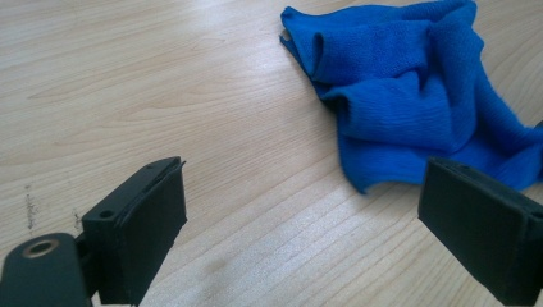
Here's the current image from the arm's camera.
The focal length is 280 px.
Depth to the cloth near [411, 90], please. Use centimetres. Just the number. 17.4
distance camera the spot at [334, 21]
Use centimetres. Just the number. 26.7
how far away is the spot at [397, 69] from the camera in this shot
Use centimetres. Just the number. 19.1
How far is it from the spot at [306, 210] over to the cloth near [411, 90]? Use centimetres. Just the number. 10.1
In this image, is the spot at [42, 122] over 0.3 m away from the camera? no
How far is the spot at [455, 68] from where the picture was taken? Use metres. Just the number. 0.172
